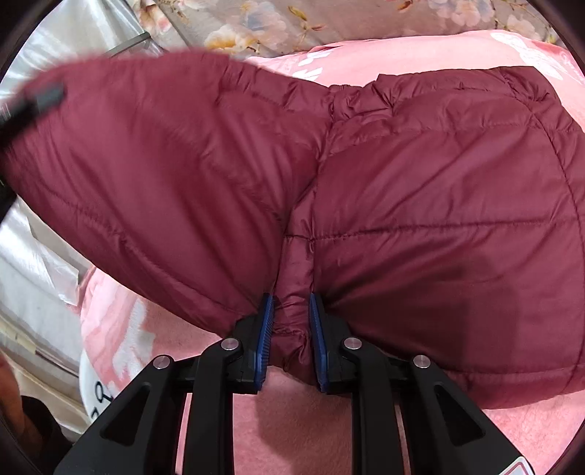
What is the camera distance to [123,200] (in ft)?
0.260

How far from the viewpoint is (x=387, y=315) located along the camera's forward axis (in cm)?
9.7

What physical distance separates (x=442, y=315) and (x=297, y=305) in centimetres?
7.3

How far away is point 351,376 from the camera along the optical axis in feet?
0.207

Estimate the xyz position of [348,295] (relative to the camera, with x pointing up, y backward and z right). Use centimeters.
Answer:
(-2.5, -11.0, 2.8)

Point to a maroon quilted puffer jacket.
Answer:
(438, 218)

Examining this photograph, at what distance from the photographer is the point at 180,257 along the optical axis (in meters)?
0.094

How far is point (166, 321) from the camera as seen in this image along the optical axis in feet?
0.652

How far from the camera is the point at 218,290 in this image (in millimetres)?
105

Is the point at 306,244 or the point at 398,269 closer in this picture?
the point at 398,269

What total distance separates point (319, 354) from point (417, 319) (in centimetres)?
4.8

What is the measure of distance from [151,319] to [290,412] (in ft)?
0.637

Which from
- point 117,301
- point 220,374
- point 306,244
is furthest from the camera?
point 117,301

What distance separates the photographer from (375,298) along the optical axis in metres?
0.101

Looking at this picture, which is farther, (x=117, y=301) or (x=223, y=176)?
(x=117, y=301)

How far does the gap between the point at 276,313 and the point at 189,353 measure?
0.109m

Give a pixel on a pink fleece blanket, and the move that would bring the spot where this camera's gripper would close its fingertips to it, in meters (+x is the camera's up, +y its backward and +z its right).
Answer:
(292, 420), offset (-0.064, 0.027, -0.002)

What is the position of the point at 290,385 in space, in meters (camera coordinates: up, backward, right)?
(-0.083, -0.116, -0.002)

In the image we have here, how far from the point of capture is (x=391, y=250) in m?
0.100
